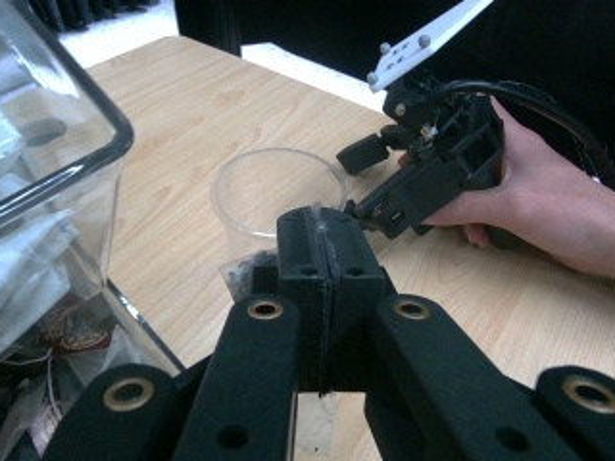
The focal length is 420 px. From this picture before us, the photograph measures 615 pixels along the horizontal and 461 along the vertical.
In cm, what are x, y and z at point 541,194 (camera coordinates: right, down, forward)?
(13.8, -2.1, 25.8)

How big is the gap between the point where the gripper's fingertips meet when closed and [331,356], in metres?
0.034

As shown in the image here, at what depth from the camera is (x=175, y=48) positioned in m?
0.531

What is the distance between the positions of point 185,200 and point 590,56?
1.019m

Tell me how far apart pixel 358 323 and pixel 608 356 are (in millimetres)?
264

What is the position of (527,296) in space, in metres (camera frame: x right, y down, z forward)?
(0.151, 0.046, 0.298)

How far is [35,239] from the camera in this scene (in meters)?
0.089

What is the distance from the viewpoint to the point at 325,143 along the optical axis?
409 mm

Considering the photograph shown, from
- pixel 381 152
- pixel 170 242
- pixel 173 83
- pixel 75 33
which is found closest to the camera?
pixel 170 242

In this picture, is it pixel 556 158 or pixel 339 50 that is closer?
pixel 556 158

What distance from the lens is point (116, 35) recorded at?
2.005 meters

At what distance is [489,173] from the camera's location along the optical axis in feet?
0.876

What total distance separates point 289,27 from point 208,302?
4.777 ft

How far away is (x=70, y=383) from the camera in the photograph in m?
0.141

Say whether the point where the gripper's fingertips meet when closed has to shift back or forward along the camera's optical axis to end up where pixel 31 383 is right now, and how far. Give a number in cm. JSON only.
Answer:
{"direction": "forward", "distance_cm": 2.7}

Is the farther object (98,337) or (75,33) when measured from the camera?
(75,33)

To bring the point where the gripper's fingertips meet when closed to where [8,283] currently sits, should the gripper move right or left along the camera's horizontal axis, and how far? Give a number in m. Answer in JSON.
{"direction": "left", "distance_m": 0.066}

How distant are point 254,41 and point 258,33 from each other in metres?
0.041

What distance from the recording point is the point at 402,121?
0.255 metres

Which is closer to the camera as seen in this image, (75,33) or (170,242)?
(170,242)

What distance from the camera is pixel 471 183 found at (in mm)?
266

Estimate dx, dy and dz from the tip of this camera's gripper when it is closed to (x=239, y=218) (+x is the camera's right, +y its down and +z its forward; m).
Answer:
(-0.042, -0.015, 0.134)

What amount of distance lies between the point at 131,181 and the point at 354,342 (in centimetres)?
32.1

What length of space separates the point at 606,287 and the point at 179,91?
1.415 feet

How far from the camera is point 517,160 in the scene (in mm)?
275

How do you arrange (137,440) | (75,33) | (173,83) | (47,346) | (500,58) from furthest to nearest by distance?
1. (75,33)
2. (500,58)
3. (173,83)
4. (47,346)
5. (137,440)

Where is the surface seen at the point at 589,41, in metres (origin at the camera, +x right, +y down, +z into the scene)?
(0.607, -0.410, 0.947)
